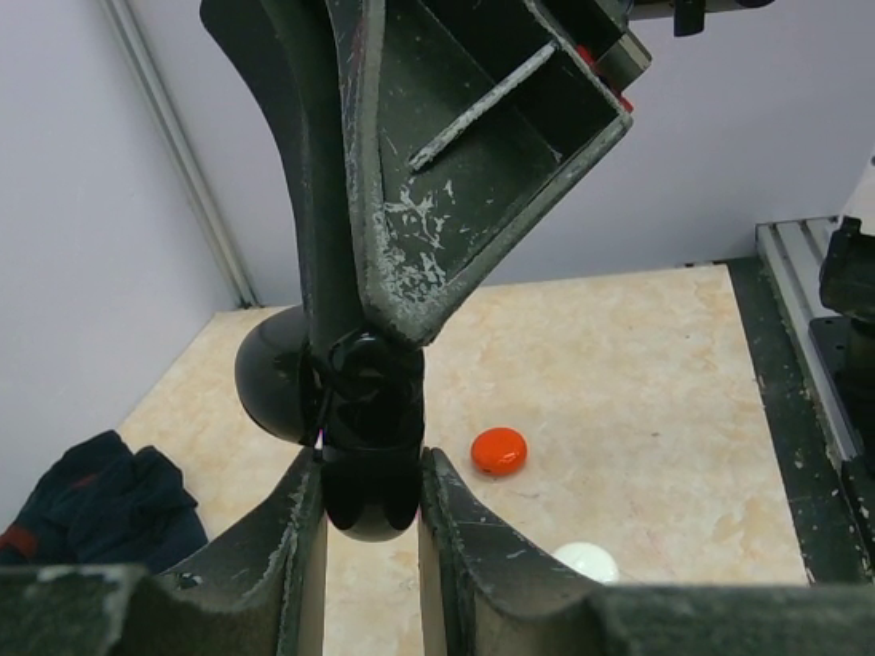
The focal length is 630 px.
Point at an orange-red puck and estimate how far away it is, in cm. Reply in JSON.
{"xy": [497, 450], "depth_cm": 54.2}
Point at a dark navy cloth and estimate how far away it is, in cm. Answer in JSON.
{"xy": [110, 503], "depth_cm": 56.2}
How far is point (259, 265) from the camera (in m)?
0.990
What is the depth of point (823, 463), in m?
0.475
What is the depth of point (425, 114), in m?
0.122
